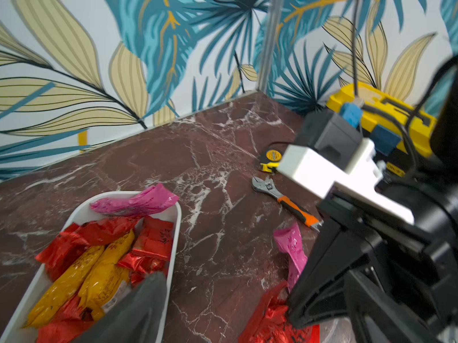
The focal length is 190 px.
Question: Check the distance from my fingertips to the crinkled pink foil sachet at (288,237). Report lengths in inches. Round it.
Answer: 11 inches.

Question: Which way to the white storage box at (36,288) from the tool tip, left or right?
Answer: Left.

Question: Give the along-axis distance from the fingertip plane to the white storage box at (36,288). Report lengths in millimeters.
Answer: 89 millimeters.

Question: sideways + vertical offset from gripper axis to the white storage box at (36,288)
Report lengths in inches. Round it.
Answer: Left 11 inches; down 6 inches.

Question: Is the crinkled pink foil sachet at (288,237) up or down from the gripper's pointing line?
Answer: Down.

